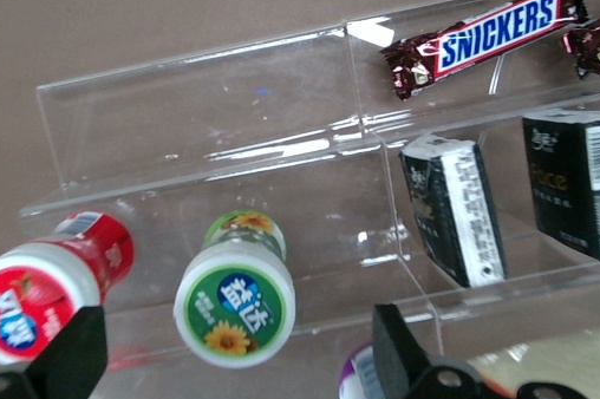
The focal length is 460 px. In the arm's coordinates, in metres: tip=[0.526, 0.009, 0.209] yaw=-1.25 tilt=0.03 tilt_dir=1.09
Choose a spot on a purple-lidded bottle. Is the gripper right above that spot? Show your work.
Purple-lidded bottle: pixel (360, 390)
Where the gripper would land: (252, 262)
Gap right in the picture: about 0.047 m
Gap up in the picture: about -0.057 m
Picture right, in the arm's axes = (cos(yaw), sin(yaw)) = (cos(-1.25), sin(-1.25)) = (0.315, -0.949)
Picture up, in the arm's axes = (-sin(yaw), cos(yaw)) = (0.949, 0.315)
Move = gap right * picture right + gap up * picture up = 0.047 * (0.315, -0.949) + (-0.057) * (0.949, 0.315) = (-0.039, -0.063) m
Target = tip + move = (0.526, 0.009) + (-0.039, -0.063) = (0.487, -0.054) m
Length of the move = sqrt((-0.039)^2 + (-0.063)^2) = 0.074 m
Lined up (within 0.02 m)? 0.074 >= 0.02, so no
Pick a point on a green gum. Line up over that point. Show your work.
Green gum: pixel (236, 303)
Where the gripper would land: (252, 262)
Gap right in the picture: about -0.007 m
Gap up in the picture: about -0.019 m
Picture right, in the arm's axes = (cos(yaw), sin(yaw)) = (cos(-1.25), sin(-1.25)) = (0.315, -0.949)
Picture up, in the arm's axes = (-sin(yaw), cos(yaw)) = (0.949, 0.315)
Move = gap right * picture right + gap up * picture up = -0.007 * (0.315, -0.949) + (-0.019) * (0.949, 0.315) = (-0.020, 0.001) m
Target = tip + move = (0.526, 0.009) + (-0.020, 0.001) = (0.506, 0.010) m
Length of the move = sqrt((-0.020)^2 + 0.001^2) = 0.02002 m
Already lined up (within 0.02 m)? 0.02002 >= 0.02, so no
